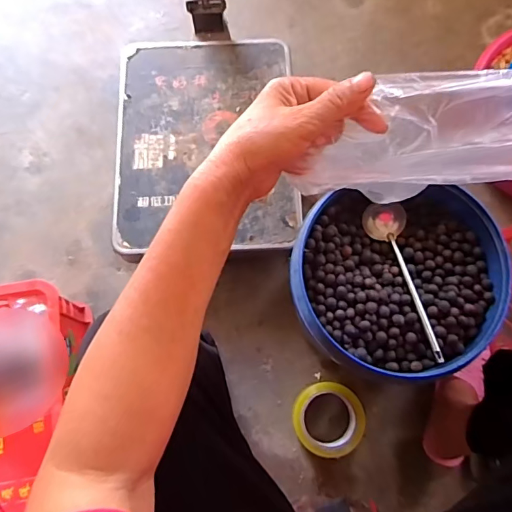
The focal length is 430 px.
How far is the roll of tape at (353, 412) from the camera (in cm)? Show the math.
Endpoints: (329, 381), (329, 458)
Actual span: about 12.6 cm
Apparent span = 458 - 381 = 77 px
Depth = focal length * actual span / apparent span = 430 * 12.6 / 77 = 70.4 cm
